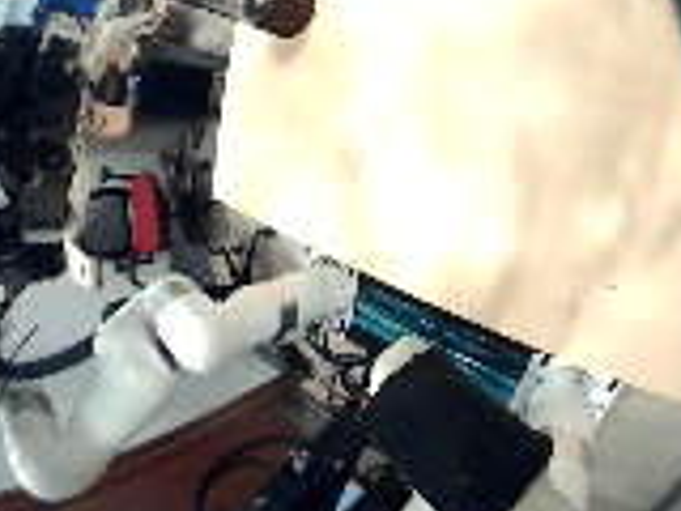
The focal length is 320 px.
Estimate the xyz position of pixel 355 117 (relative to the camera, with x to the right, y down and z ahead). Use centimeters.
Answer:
(2.1, -21.5, 47.2)

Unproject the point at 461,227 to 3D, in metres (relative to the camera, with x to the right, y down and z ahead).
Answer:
(0.158, -0.034, 0.402)

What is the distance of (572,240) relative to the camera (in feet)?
1.035

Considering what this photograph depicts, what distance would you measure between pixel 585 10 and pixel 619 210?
23.8 centimetres

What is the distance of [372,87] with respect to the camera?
0.441 meters

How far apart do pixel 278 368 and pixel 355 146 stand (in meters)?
1.722

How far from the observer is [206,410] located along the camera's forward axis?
5.030 ft

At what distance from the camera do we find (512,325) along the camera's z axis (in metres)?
0.383

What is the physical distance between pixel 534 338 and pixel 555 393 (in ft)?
0.266

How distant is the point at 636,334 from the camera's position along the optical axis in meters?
0.283

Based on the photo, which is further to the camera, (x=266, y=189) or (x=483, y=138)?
(x=266, y=189)

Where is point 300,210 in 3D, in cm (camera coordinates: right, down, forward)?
(-7.6, -8.2, 59.2)

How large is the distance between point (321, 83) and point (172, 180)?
2210 millimetres

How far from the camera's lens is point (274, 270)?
73.25 inches

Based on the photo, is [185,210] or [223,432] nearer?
[223,432]

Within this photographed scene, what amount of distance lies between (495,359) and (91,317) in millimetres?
2099

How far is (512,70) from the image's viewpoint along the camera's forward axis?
0.312 meters

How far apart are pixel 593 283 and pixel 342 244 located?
37.4 centimetres

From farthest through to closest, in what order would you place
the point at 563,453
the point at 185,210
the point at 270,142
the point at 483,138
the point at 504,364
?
the point at 185,210
the point at 270,142
the point at 504,364
the point at 483,138
the point at 563,453

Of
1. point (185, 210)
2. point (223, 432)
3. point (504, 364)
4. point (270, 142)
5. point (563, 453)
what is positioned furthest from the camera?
point (185, 210)

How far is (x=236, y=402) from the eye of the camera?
1.650m

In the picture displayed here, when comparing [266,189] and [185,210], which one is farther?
[185,210]

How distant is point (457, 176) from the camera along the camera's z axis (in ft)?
1.279
